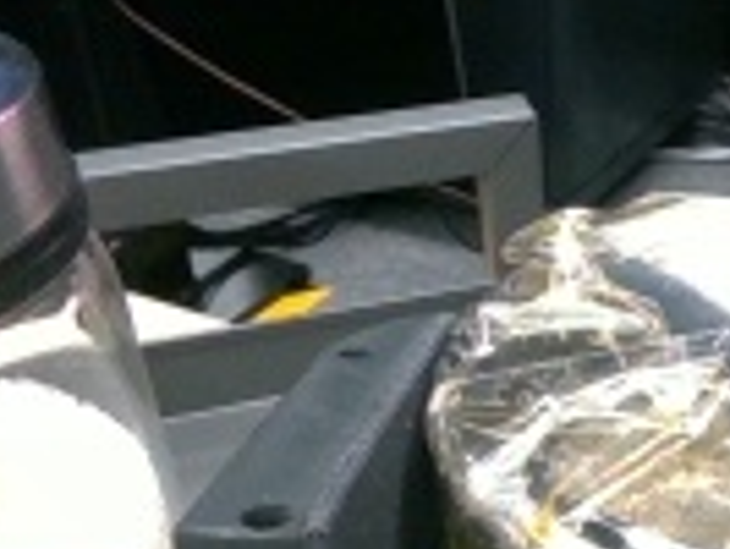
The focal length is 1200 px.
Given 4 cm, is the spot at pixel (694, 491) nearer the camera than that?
No

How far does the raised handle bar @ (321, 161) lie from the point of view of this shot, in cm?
The depth is 25.1 cm.

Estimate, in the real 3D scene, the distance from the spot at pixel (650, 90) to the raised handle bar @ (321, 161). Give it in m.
About 1.793 m, straight-line.

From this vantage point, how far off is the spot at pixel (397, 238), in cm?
It's 169.7 cm away.

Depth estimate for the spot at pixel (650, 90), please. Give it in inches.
It's roughly 77.0 in from the lens.

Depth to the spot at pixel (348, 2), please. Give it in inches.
It's 57.6 in away.

